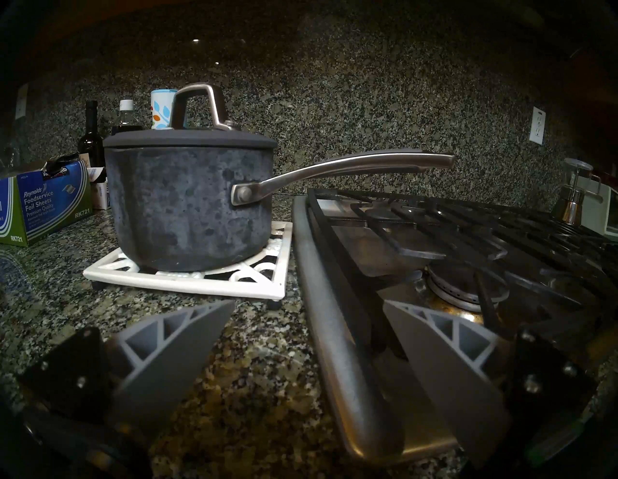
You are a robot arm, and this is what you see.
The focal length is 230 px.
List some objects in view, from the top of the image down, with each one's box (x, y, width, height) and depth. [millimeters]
1. dark gray saucepan: [104, 83, 350, 188]; 153 mm
2. white patterned paper cup: [151, 89, 26, 40]; 370 mm
3. bottle with white cap: [112, 99, 31, 35]; 418 mm
4. dark glass bottle: [78, 100, 28, 83]; 433 mm
5. small white box: [91, 179, 19, 31]; 365 mm
6. white metal trivet: [83, 221, 209, 79]; 200 mm

